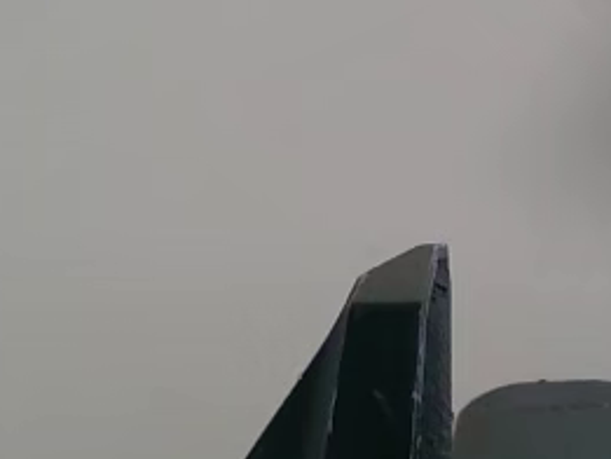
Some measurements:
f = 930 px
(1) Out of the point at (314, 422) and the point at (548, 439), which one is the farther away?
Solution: the point at (548, 439)
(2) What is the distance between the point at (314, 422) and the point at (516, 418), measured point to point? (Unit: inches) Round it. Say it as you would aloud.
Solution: three inches
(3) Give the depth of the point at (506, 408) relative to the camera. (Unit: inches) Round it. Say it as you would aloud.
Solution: six inches
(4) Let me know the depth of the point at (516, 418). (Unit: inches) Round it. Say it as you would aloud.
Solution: six inches
